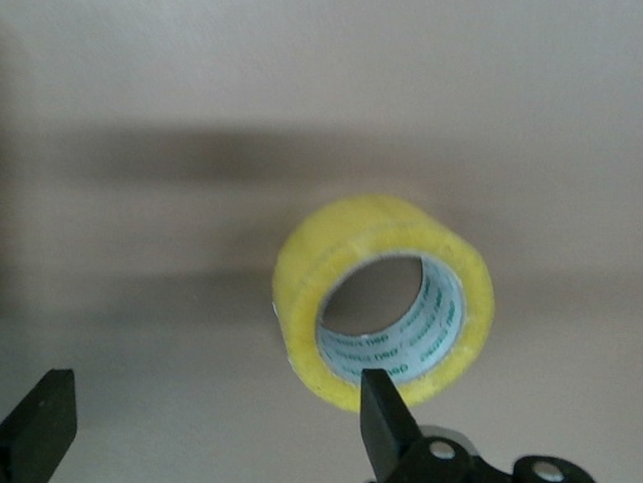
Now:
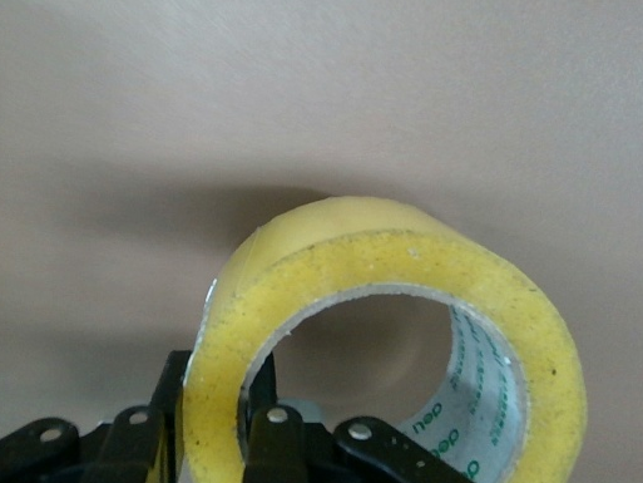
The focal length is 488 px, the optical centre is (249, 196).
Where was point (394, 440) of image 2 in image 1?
on the gripper
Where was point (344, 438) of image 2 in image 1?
on the gripper
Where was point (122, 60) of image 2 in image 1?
[128, 36]
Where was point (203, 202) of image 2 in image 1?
[206, 141]
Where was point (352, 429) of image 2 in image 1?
on the gripper
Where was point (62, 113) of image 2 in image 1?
[84, 84]
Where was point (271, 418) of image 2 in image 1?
on the gripper
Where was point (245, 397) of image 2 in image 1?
moved
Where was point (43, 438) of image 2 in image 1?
on the gripper
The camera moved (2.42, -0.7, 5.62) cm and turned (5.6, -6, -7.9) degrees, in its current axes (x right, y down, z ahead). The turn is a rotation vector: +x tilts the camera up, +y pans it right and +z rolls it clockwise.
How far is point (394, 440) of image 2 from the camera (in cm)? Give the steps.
Same point in image 1: it moves with the camera, so can't triangulate
Estimated depth ≈ 10.6 cm
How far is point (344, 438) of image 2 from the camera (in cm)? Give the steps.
Same point in image 1: it moves with the camera, so can't triangulate
Estimated depth ≈ 10.8 cm
